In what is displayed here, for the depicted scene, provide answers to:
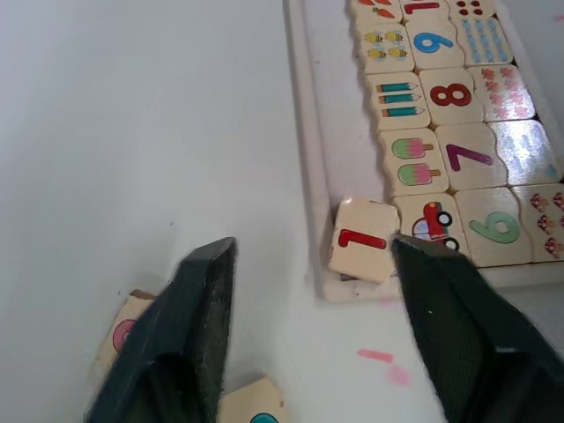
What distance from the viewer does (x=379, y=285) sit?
15.0 cm

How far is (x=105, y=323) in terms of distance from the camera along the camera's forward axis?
0.481ft

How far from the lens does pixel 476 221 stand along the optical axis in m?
0.158

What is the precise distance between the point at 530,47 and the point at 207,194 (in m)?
0.201

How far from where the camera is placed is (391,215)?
159 mm

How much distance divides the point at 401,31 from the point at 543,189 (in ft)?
0.378

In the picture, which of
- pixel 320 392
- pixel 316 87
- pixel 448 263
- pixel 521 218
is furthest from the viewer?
pixel 316 87

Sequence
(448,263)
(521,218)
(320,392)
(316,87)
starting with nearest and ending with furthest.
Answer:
(448,263), (320,392), (521,218), (316,87)

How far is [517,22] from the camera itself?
0.205 meters

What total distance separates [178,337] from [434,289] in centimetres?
5.4

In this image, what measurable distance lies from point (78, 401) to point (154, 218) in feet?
0.264

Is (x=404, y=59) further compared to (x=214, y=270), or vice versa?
(x=404, y=59)

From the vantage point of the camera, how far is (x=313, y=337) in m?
0.144

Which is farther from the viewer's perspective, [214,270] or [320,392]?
[320,392]

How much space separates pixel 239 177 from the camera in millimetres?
172

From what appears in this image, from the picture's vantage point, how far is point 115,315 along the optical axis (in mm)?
148

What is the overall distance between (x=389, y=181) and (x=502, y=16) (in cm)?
13.7

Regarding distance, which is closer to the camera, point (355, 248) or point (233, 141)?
point (355, 248)

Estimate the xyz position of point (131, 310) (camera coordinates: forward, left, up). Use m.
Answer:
(0.146, 0.064, -0.043)

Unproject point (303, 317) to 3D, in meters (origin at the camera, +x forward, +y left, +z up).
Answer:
(0.147, -0.009, -0.046)

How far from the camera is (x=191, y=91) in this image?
7.56 inches

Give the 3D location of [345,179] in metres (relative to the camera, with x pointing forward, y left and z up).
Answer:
(0.168, -0.030, 0.014)

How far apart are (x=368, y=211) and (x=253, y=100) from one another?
8.7 centimetres
